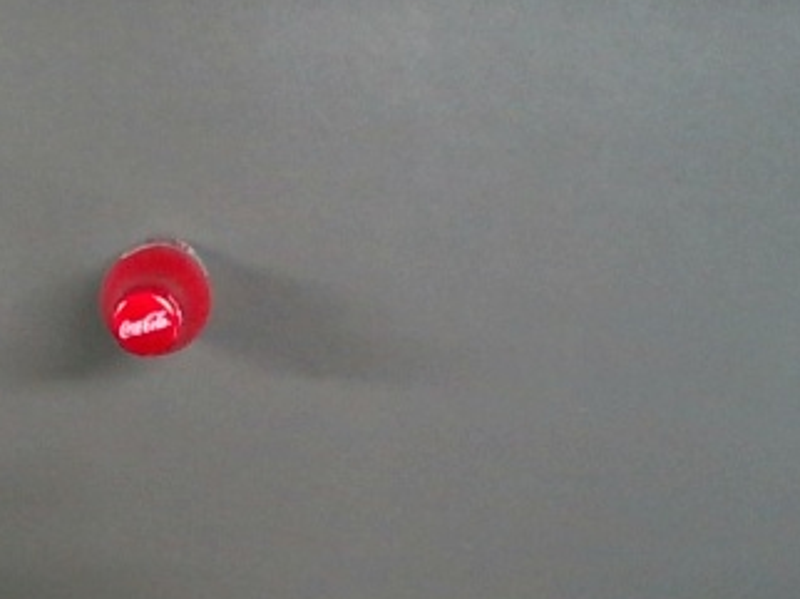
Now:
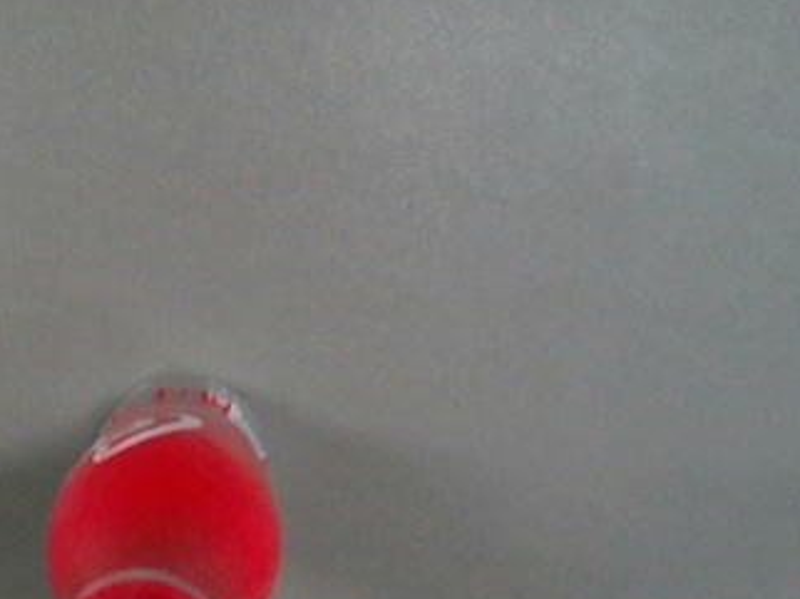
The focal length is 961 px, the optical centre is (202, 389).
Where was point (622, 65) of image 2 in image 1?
[403, 57]
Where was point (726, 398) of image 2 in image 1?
[467, 247]
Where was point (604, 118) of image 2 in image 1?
[393, 87]
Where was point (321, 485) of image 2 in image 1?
[238, 300]
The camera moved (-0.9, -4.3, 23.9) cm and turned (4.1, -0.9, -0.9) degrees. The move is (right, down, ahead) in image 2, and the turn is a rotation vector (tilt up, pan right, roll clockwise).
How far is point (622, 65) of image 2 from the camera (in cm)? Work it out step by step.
In image 1: (403, 57)
Lens distortion: small
Corrected for the turn = (403, 57) rotated by (-4.1, 0.9, 0.9) degrees = (419, 134)
Parallax in x = 419 - 622 = -203 px
Pixels from centre = 419 - 202 = 217 px
Depth = (focal length * move right - pixels from centre * move ahead) / parallax = (961 * (-0.9) - 217 * 23.9) / (-203) = (-864.9 - 5186.3) / (-203) = -6051.2 / (-203) = 29.8 cm
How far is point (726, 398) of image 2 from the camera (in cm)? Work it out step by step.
In image 1: (467, 247)
Lens distortion: small
Corrected for the turn = (467, 247) rotated by (-4.1, 0.9, 0.9) degrees = (483, 320)
Parallax in x = 483 - 726 = -243 px
Pixels from centre = 483 - 202 = 281 px
Depth = (focal length * move right - pixels from centre * move ahead) / parallax = (961 * (-0.9) - 281 * 23.9) / (-243) = (-864.9 - 6715.9) / (-243) = -7580.8 / (-243) = 31.2 cm
